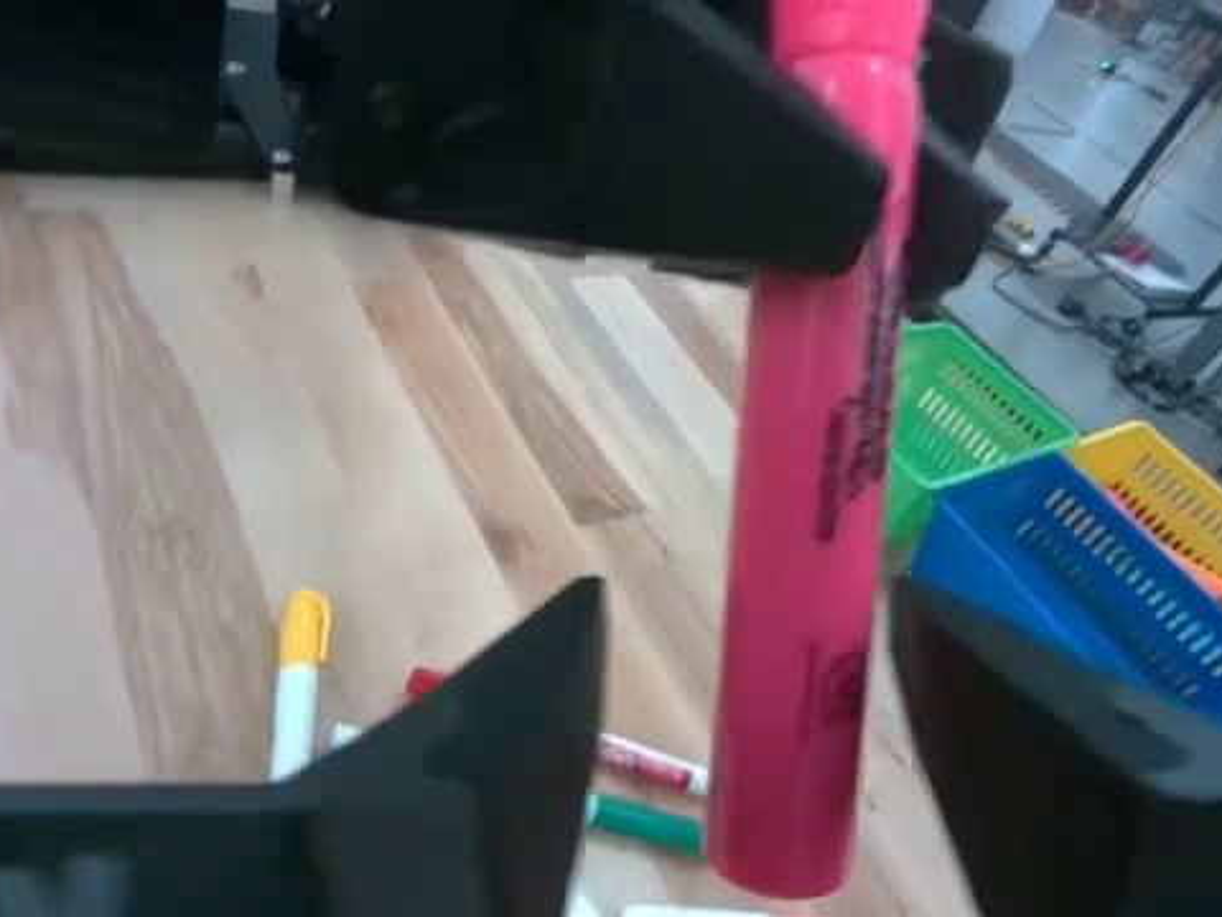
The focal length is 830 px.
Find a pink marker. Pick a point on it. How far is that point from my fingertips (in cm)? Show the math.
Where the fingertips would meet: at (751, 605), depth ~ 10.9 cm
Pink marker: at (815, 436), depth ~ 8.6 cm
Ahead = object depth - fingertip depth = 8.6 - 10.9 = -2.3 cm
Right of the fingertips ~ 0.5 cm
Down from the fingertips ~ -2.1 cm
Distance = sqrt(ahead**2 + right**2 + down**2) = sqrt((-2.3)**2 + 0.5**2 + (-2.1)**2) = 3.2 cm
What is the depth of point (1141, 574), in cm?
42.1
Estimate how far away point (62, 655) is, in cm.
26.2
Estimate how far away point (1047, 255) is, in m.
3.266
